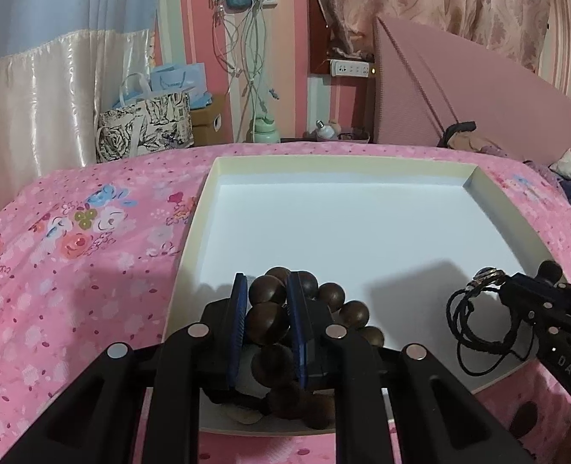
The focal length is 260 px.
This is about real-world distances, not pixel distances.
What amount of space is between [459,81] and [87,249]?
1.22 metres

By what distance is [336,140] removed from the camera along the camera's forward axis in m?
0.93

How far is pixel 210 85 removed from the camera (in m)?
0.84

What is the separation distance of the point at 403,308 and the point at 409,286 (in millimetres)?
23

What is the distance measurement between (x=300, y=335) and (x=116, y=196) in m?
0.27

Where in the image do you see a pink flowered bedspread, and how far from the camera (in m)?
[52,286], 0.158 m

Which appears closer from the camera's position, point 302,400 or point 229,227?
point 302,400

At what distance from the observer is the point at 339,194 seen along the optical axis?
0.27 meters

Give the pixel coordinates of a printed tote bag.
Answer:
[144,124]

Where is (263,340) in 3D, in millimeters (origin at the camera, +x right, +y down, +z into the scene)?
(-9, 47, 108)

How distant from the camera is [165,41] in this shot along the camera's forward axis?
0.69 m

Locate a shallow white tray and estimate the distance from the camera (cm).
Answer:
[352,171], 27.7 cm

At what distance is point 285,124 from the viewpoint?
0.97 meters

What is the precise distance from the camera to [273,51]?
0.78 meters

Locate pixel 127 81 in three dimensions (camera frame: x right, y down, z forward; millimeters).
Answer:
(-442, -422, 560)

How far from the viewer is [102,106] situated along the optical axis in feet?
1.55

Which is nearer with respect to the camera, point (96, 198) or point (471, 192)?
point (96, 198)

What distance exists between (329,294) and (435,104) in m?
1.00

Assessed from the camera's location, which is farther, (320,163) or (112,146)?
(112,146)

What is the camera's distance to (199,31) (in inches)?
27.31
